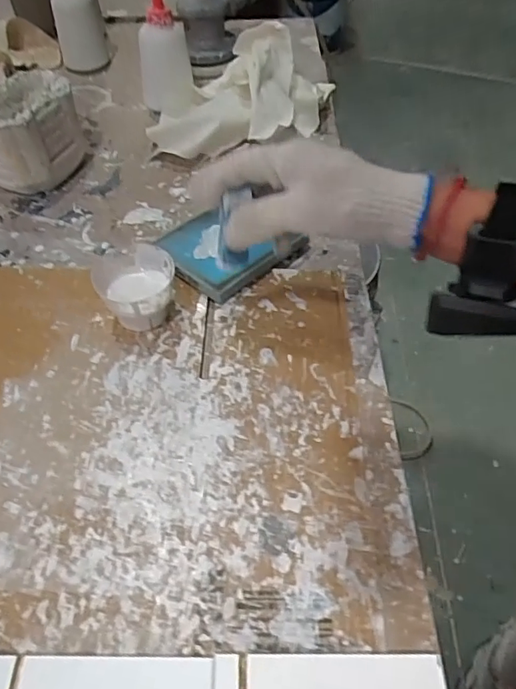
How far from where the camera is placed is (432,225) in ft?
1.13

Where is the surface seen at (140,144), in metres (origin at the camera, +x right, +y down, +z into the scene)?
(-0.139, -0.235, 0.623)

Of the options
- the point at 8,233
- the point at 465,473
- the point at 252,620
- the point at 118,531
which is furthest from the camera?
the point at 465,473

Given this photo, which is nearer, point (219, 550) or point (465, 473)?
point (219, 550)

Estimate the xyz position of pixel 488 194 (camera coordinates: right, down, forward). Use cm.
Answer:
(14.6, -9.5, 34.1)

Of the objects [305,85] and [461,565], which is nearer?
[305,85]

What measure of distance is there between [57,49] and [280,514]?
2.344 ft

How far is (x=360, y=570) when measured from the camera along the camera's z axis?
0.33m

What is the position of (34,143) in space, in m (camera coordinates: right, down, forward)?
(-0.222, -0.200, 0.525)

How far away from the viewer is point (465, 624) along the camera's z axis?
1009mm

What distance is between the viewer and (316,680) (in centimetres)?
28.4

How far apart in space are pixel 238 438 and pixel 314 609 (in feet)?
0.40

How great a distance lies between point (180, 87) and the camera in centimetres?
64.1

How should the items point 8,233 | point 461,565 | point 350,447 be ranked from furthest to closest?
point 461,565 → point 8,233 → point 350,447

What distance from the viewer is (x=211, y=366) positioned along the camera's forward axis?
0.42 metres

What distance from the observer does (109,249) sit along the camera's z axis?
514mm

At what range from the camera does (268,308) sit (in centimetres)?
45.9

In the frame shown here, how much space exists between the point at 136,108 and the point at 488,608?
104.8 centimetres

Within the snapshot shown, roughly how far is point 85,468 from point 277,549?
143mm

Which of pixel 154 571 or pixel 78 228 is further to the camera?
pixel 78 228

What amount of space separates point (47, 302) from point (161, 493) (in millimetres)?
207

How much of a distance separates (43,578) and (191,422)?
136mm

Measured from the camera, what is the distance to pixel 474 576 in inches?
42.17
